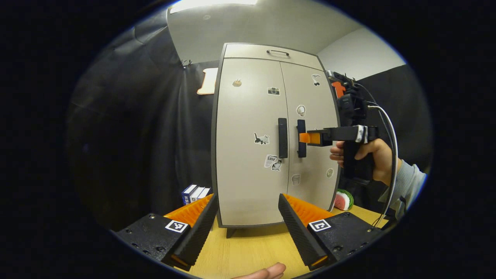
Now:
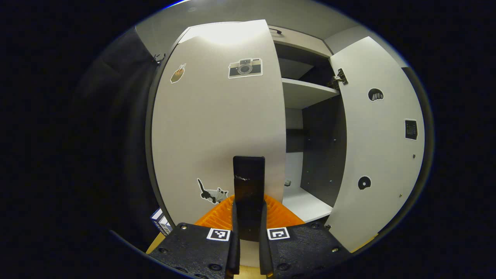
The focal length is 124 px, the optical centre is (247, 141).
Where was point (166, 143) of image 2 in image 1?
[230, 117]
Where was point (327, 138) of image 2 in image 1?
hidden
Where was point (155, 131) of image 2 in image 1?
[220, 111]
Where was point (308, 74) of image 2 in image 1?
hidden
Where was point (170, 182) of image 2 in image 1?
[228, 140]
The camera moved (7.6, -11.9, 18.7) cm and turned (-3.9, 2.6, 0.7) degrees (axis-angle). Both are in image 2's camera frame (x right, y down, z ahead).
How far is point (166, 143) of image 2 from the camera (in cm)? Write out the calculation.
In image 1: (230, 117)
Lens distortion: too large to triangulate
Depth ≈ 19.5 cm
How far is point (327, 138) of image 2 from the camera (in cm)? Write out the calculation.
In image 1: hidden, so can't triangulate
Depth ≈ 35.4 cm
